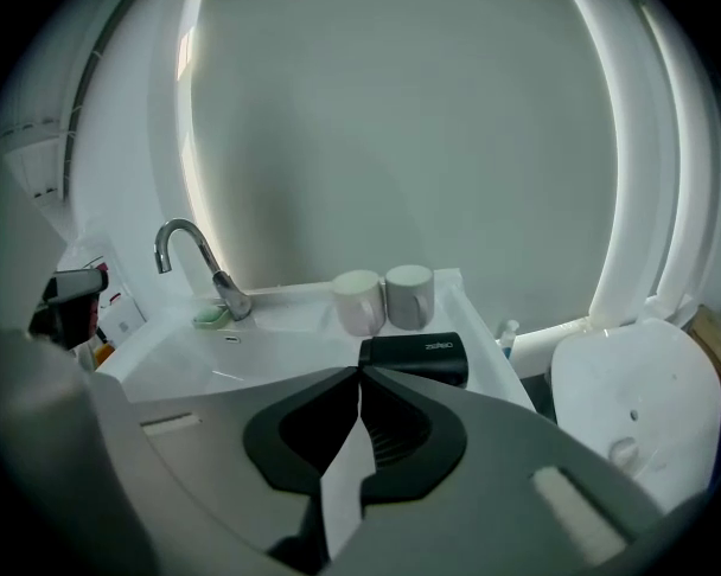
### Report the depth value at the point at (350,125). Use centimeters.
Around 34.5 centimeters

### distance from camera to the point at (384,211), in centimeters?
Around 44.4 centimeters

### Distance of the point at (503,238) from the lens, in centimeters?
Around 42.6 centimeters

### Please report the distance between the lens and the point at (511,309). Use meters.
Around 0.522 meters

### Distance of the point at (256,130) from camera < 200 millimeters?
No

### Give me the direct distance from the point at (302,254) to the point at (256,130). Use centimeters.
Around 39.5 centimeters

